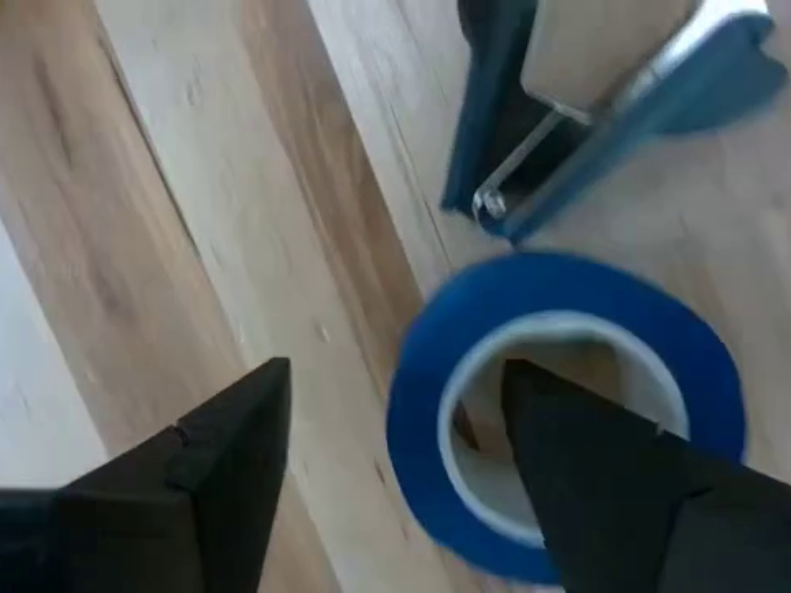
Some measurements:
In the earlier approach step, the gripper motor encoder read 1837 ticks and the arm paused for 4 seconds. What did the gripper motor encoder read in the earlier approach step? The gripper motor encoder read 1837 ticks.
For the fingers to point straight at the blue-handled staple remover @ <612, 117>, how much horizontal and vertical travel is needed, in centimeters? You'd go 3.4 cm to the right and 5.4 cm up.
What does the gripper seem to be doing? It seems to be reaching to grip the roll of blue tape by its side.
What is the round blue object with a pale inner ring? A roll of tape
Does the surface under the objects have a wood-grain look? Yes, it does
